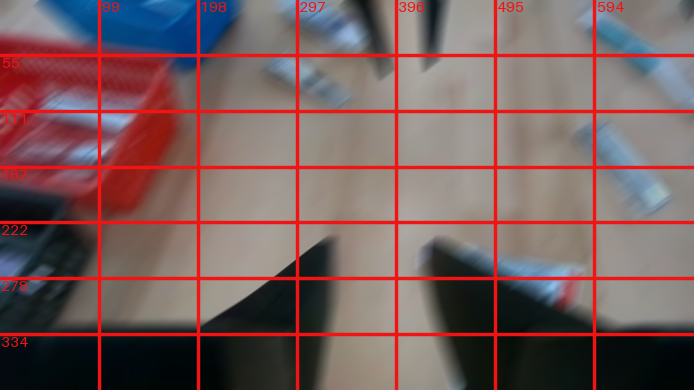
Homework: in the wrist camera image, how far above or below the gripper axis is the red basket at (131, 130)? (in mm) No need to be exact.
Up by 20 mm.
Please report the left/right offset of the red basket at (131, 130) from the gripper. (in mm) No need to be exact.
Left by 149 mm.
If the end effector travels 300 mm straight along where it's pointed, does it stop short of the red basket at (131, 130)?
No.
